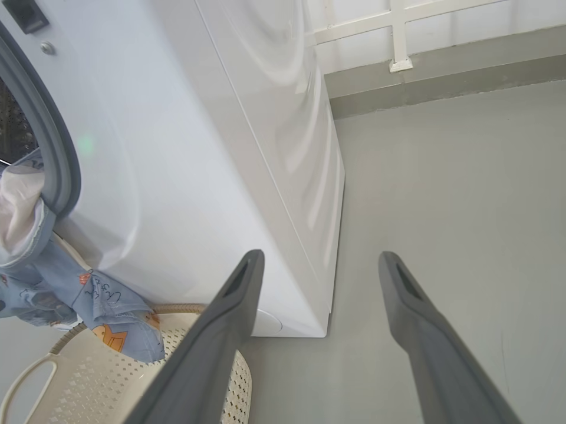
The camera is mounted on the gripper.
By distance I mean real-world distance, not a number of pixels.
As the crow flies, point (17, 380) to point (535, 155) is 92 centimetres.
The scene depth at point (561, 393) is 28 centimetres.
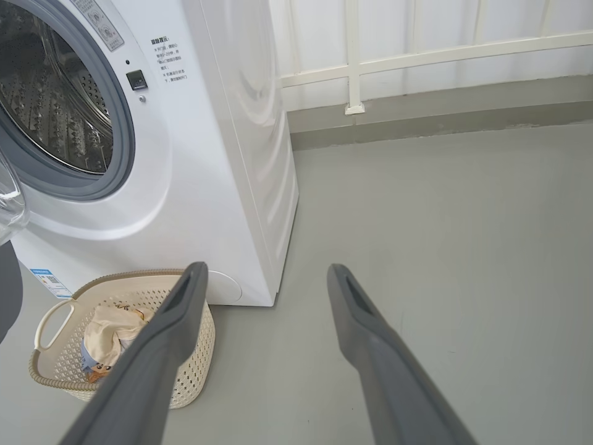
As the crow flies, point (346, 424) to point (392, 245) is 38 centimetres.
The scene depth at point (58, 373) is 46 centimetres.
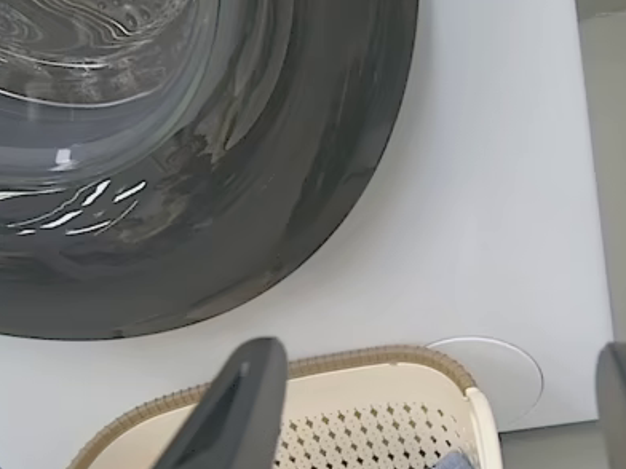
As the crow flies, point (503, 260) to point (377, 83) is 17 centimetres.
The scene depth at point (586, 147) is 41 centimetres.
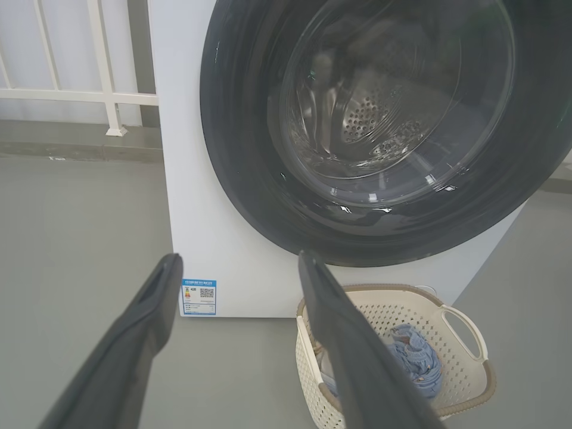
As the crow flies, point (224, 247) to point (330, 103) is 27 centimetres.
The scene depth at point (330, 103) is 41 centimetres.
